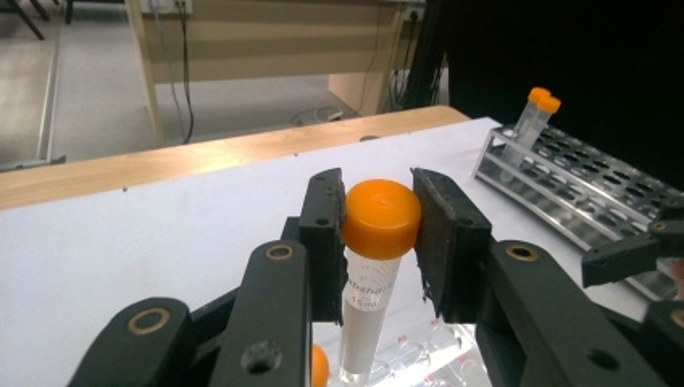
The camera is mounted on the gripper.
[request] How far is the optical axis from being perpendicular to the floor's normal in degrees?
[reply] ~37°
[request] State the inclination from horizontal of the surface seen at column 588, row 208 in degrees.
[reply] ~8°
